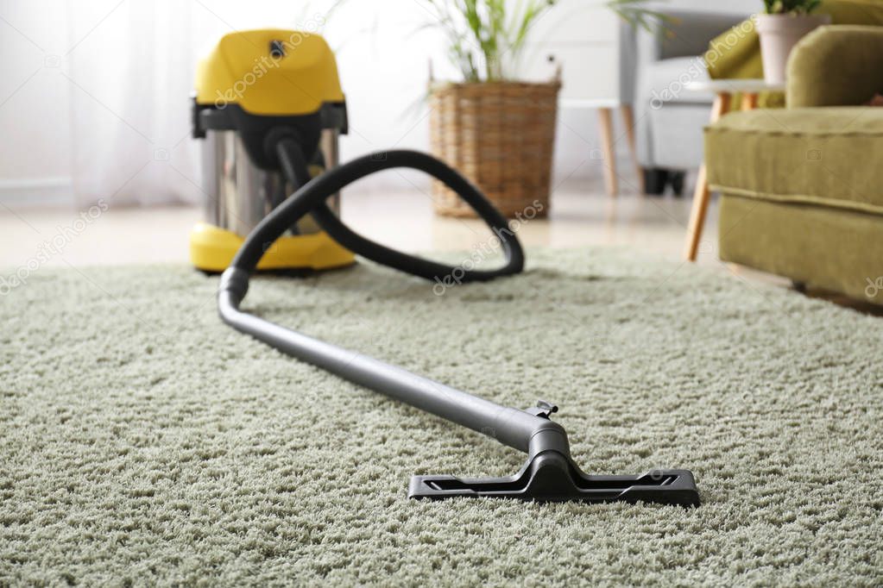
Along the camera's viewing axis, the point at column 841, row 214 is 2.5 m out.
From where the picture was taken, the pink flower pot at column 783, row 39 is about 2.8 m away.
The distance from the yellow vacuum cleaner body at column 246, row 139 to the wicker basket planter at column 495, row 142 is 1.0 m.
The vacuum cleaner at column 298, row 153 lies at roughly 2.7 m from the camera.
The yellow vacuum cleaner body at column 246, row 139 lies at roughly 2.7 m from the camera.
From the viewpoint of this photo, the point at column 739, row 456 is 1.9 m away.
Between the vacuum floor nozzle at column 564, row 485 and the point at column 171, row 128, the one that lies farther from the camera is the point at column 171, row 128.
